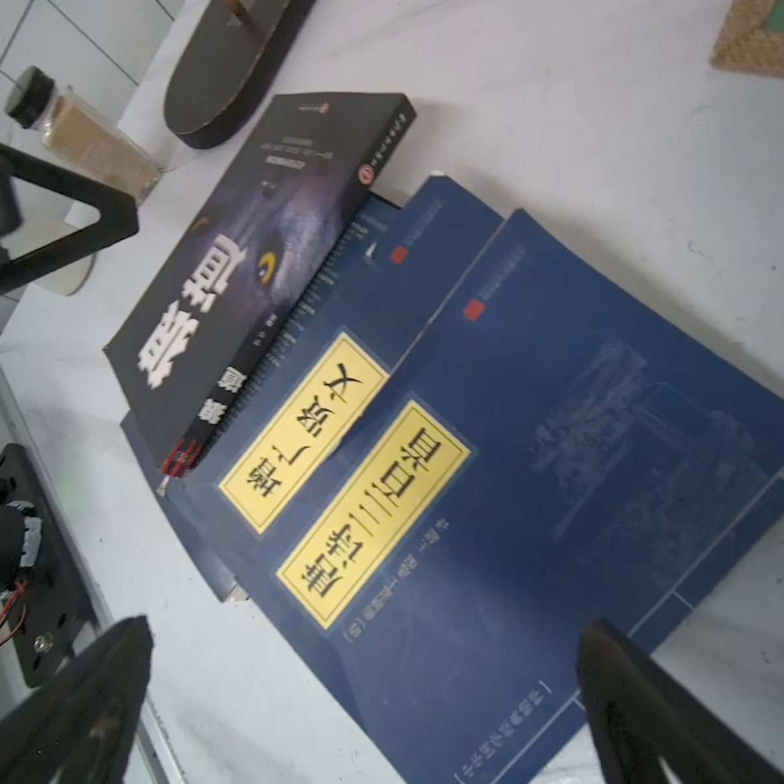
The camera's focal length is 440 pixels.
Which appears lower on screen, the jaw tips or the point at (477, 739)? The point at (477, 739).
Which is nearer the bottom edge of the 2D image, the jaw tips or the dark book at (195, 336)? The jaw tips.
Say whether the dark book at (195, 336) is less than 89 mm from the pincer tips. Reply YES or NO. NO.
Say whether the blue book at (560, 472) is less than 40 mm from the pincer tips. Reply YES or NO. NO.
